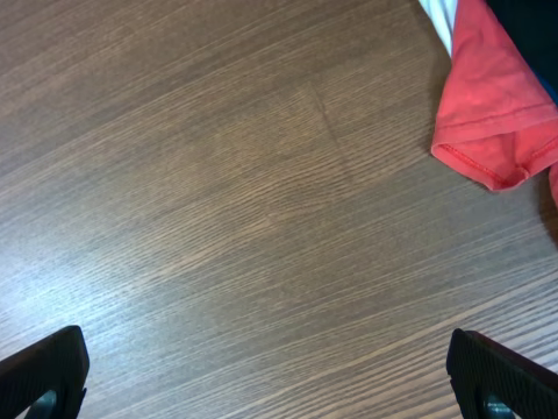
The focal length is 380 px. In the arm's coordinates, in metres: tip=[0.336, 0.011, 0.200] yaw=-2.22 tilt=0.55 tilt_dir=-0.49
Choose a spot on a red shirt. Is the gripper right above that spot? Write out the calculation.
Red shirt: at (500, 116)
Going straight down, the gripper lands at: (302, 280)
Error right in the image ≈ 0.154 m
Error up in the image ≈ 0.127 m
Image right, in the arm's axes = (cos(yaw), sin(yaw)) = (cos(-2.22), sin(-2.22)) = (-0.605, -0.797)
Image up, in the arm's axes = (-sin(yaw), cos(yaw)) = (0.797, -0.605)
Move = error right * image right + error up * image up = 0.154 * (-0.605, -0.797) + 0.127 * (0.797, -0.605) = (0.008, -0.200) m
Goal = tip + move = (0.336, 0.011) + (0.008, -0.200) = (0.344, -0.189) m
Distance to move = sqrt(0.008^2 + (-0.200)^2) = 0.200 m
Lined up (within 0.02 m)? 0.200 >= 0.02, so no
